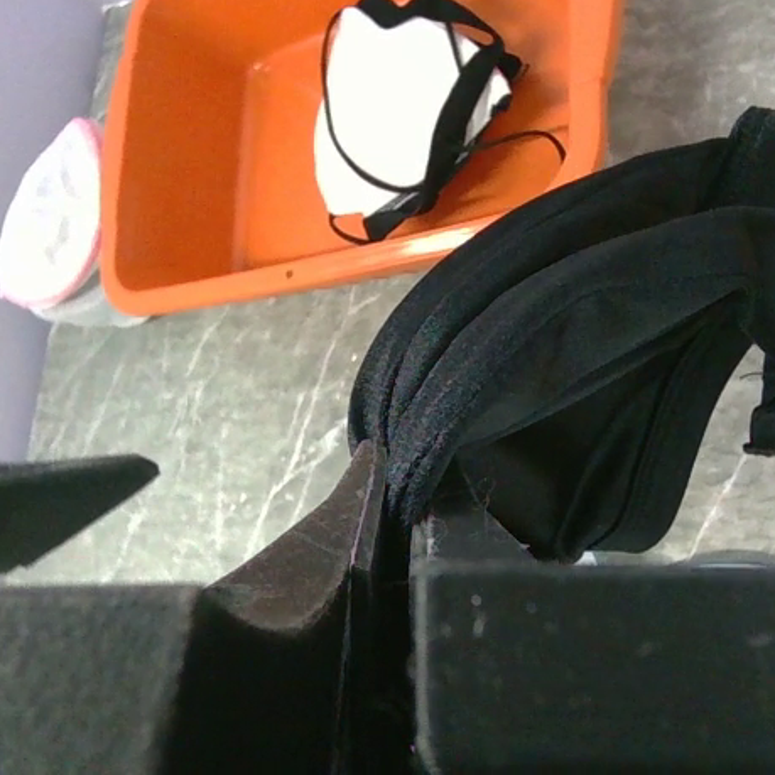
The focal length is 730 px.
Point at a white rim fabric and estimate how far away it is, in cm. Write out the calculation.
Pixel: (48, 247)
Edge pixels: (45, 306), (49, 146)
Apparent size = √((49 − 45)² + (306 − 146)²) = 160 px
Real size ≈ 13.1 cm
Distance from the camera = focal length × real size ÷ apparent size = 730 × 13.1 ÷ 160 = 59.8 cm
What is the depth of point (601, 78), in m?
0.346
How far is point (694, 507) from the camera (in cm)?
39.1
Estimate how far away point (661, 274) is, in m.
0.132
